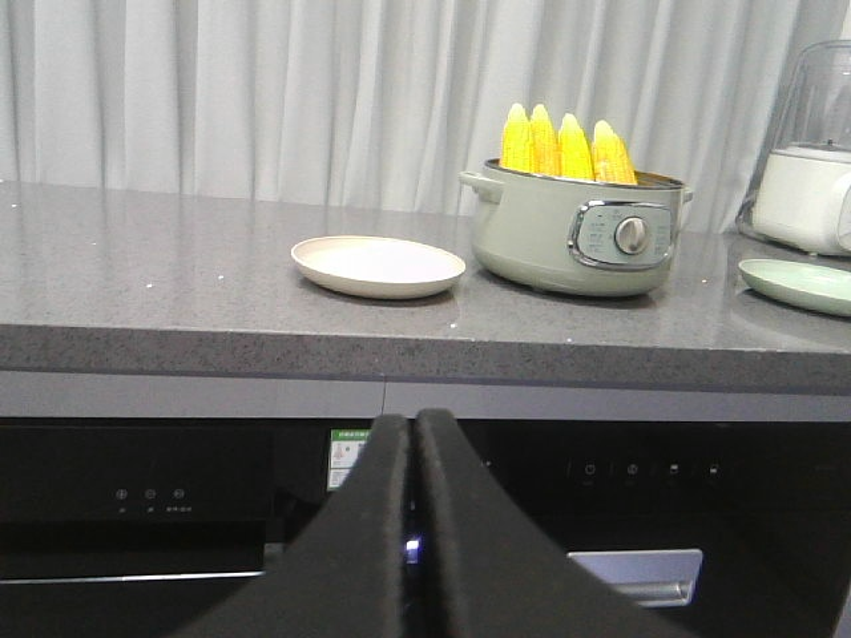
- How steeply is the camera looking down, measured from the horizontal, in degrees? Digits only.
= 20
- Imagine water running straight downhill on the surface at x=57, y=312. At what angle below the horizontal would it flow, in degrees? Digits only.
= 0
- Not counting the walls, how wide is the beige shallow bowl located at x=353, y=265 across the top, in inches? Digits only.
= 7
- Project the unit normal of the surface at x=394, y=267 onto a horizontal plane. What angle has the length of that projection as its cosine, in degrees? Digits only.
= 84
